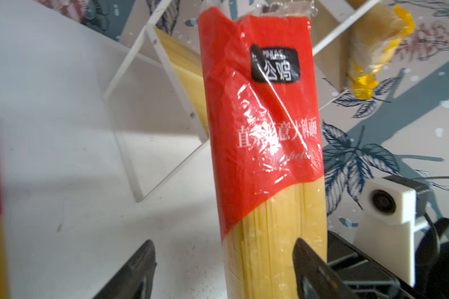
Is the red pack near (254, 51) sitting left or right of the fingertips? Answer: Should be right.
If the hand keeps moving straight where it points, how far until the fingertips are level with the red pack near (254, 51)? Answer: Estimated 6.1 centimetres.
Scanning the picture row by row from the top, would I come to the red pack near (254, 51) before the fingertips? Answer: Yes.
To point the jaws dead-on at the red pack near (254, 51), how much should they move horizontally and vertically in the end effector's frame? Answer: Go 2.1 centimetres to the right and 8.1 centimetres up.
